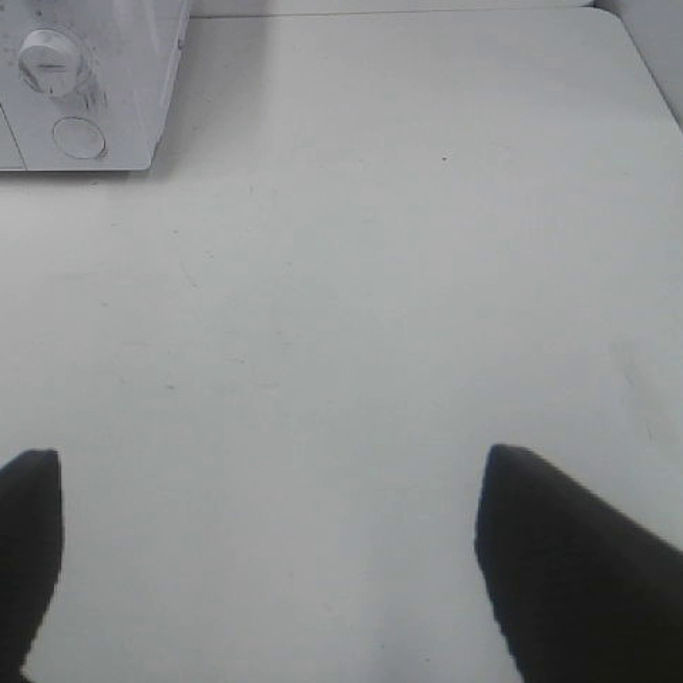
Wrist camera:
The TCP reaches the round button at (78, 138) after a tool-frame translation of 13 centimetres to the left, 1 centimetre up and 41 centimetres forward.
